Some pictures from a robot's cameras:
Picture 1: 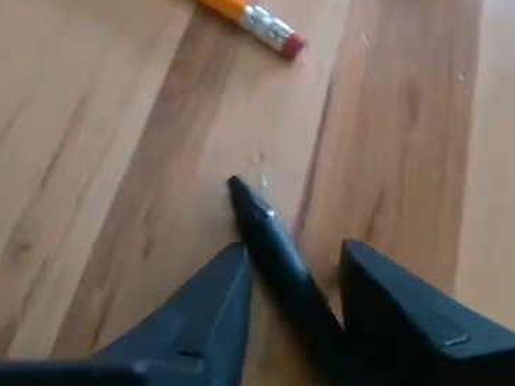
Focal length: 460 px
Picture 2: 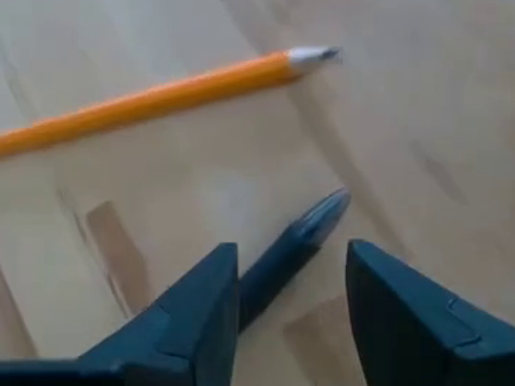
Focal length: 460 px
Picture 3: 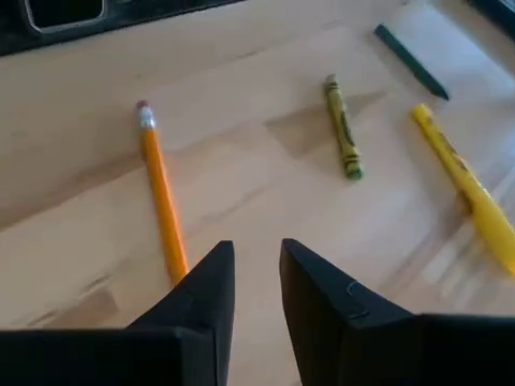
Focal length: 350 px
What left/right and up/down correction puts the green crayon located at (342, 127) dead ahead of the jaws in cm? right 7.0 cm, then up 1.6 cm
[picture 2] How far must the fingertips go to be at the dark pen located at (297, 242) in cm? 1.6 cm
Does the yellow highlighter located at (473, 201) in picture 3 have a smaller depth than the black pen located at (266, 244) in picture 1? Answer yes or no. no
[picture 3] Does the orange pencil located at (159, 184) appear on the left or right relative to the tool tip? left
